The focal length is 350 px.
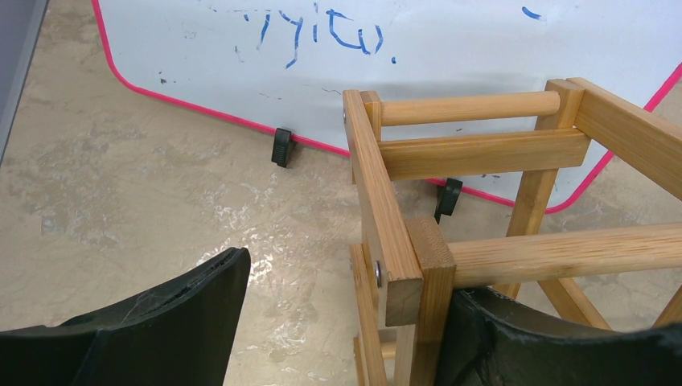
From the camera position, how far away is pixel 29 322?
0.973 feet

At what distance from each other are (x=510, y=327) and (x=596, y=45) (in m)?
0.228

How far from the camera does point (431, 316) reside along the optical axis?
9.4 cm

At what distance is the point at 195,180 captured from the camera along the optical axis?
1.062ft

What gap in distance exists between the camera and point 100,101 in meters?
0.333

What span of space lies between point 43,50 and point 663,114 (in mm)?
634

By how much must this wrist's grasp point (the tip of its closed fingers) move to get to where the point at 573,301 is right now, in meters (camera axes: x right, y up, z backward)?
(0.129, -0.031, -0.034)

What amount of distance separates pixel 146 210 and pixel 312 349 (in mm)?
197

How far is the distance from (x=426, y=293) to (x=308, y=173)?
0.821ft

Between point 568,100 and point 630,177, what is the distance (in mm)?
241

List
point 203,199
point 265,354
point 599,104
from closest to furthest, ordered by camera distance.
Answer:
point 599,104 < point 265,354 < point 203,199

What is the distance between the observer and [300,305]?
0.308m

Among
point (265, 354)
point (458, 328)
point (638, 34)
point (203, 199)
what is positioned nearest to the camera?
point (458, 328)

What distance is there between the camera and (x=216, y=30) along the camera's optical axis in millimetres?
263

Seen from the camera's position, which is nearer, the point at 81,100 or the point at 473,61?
the point at 473,61

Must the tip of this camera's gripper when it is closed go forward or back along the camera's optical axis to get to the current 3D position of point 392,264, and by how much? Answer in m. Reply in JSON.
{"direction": "back", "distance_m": 0.059}

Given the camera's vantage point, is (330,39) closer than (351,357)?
Yes

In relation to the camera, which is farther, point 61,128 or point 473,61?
point 61,128

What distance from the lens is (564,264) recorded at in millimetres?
92

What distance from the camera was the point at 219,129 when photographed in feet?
1.093

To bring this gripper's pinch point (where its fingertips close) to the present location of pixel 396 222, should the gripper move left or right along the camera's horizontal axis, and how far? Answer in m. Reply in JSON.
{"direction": "right", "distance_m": 0.022}

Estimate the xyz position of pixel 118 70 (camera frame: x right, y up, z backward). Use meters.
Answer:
(-0.203, 0.112, -0.305)

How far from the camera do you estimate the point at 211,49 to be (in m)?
0.273

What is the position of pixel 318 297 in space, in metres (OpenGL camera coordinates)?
(-0.025, -0.090, -0.310)

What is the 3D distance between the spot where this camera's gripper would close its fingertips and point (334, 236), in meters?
0.172

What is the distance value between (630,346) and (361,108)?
14.3 cm

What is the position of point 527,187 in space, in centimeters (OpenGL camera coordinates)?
(11.1, 0.5, -21.1)
